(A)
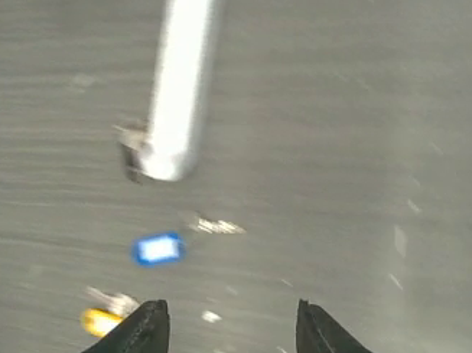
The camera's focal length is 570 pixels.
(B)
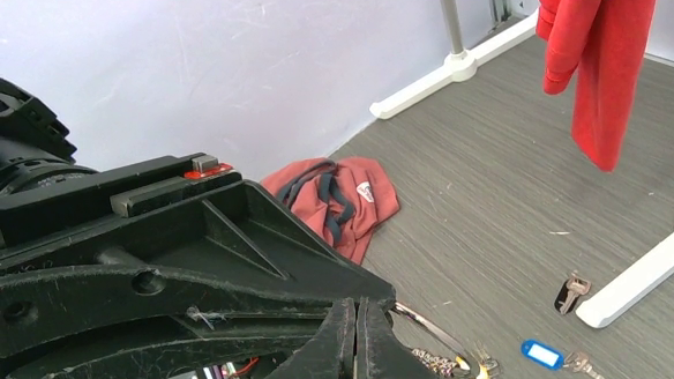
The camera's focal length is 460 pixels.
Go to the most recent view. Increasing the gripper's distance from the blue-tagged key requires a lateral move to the left.
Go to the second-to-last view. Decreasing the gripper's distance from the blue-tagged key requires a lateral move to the left.
